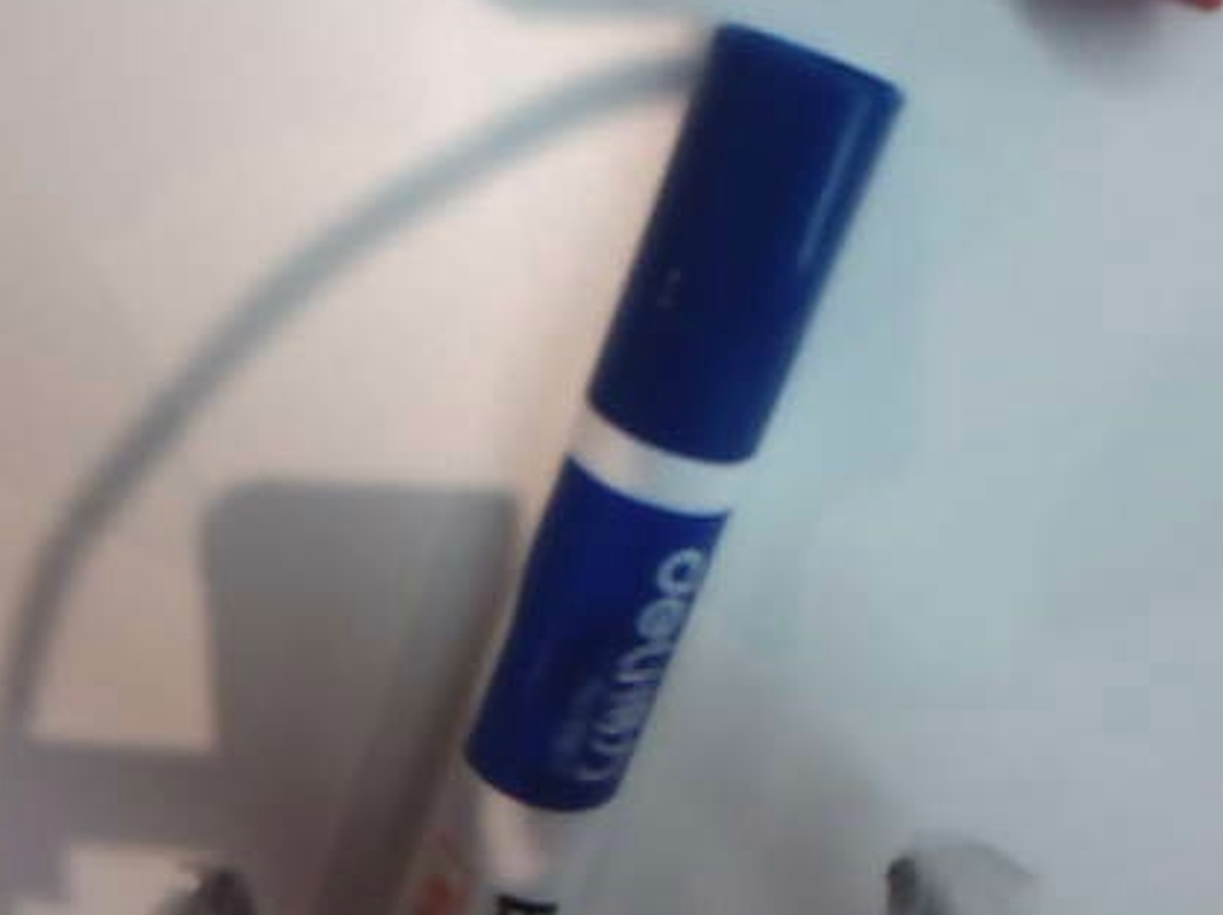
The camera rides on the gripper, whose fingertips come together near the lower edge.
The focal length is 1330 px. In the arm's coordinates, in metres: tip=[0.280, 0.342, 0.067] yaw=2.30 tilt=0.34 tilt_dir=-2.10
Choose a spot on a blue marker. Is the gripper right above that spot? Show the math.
Blue marker: pixel (787, 124)
Going straight down, the gripper lands at: (614, 757)
Offset right in the image ≈ 0.013 m
Offset up in the image ≈ 0.052 m
Image right, in the arm's axes = (cos(yaw), sin(yaw)) = (cos(2.30), sin(2.30)) = (-0.666, 0.746)
Image up, in the arm's axes = (-sin(yaw), cos(yaw)) = (-0.746, -0.666)
Move = offset right * image right + offset up * image up = 0.013 * (-0.666, 0.746) + 0.052 * (-0.746, -0.666) = (-0.047, -0.025) m
Goal = tip + move = (0.280, 0.342) + (-0.047, -0.025) = (0.233, 0.317) m
Length of the move = sqrt((-0.047)^2 + (-0.025)^2) = 0.053 m
Lined up (within 0.02 m)? 0.053 >= 0.02, so no
